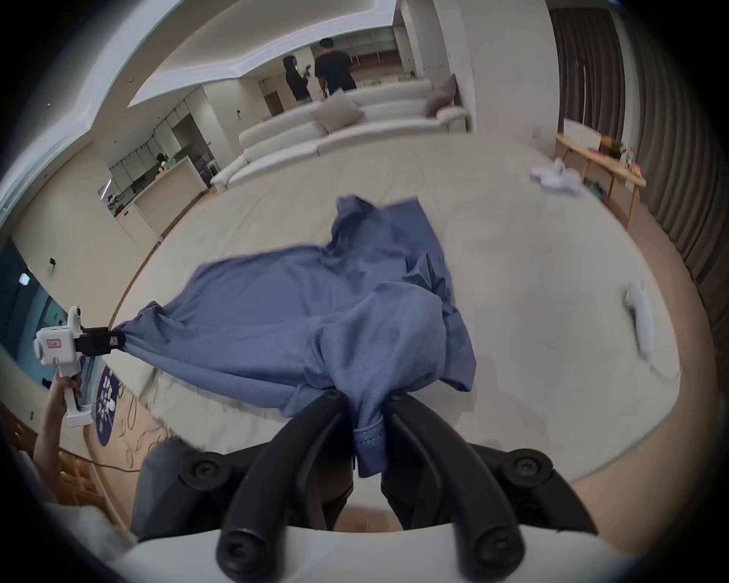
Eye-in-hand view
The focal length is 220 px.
- Of pixel (454, 131) and pixel (453, 237), which lies nearer to the camera?
- Pixel (453, 237).
- What's the camera-distance offset of pixel (300, 240) beyond pixel (475, 281) (cm)? No need to be exact.
- Around 16 centimetres.
- Need depth of pixel (219, 142) from the camera. Measure in cm. No need to be exact.
- Around 339 centimetres.
- What's the camera depth reading for pixel (410, 237) (cm)? No need to be exact.
- Around 35 centimetres.
- What's the z-distance of pixel (218, 363) from the camera (cm)? No need to be exact.
- Around 28 centimetres.
